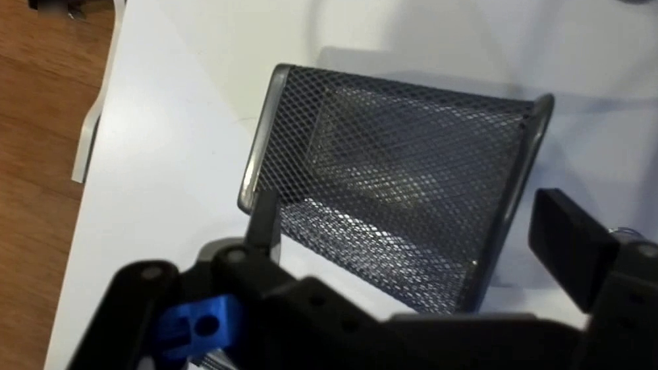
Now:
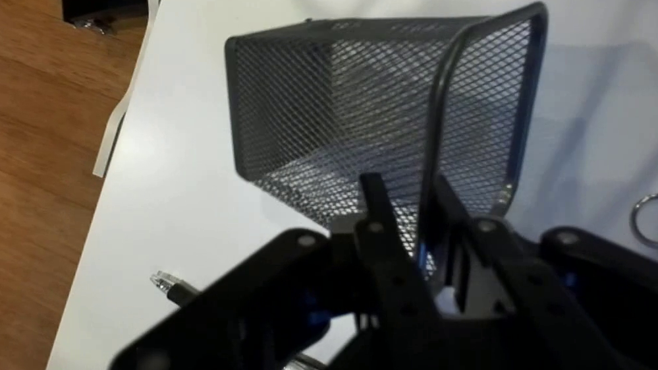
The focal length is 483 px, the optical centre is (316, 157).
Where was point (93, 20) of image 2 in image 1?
[61, 5]
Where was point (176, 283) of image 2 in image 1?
hidden
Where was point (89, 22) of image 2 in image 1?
[57, 7]
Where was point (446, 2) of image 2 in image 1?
[408, 38]
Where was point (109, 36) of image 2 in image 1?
[79, 20]
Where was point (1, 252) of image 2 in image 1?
out of view
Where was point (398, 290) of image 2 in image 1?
on the gripper
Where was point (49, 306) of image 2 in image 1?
[44, 294]
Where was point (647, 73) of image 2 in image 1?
[609, 109]
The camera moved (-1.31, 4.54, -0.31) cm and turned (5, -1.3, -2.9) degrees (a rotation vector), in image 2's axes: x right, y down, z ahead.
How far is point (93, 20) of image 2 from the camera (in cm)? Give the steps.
In image 1: (61, 5)
Lens distortion: small
With the camera's turn undone = (61, 5) rotated by (-5, 1.3, 2.9) degrees = (87, 40)
Parallax in y = 40 - 20 = 20 px
Pixels from centre = 40 - 157 = -117 px
Depth = (focal length * move down - pixels from centre * move ahead) / parallax = (483 * 4.54 - (-117) * (-0.31)) / 20 = (2192.82 - 36.27) / 20 = 2156.55 / 20 = 107.8 cm
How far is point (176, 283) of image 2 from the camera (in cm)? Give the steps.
In image 1: hidden, so can't triangulate
Depth by eye ≈ 29.6 cm
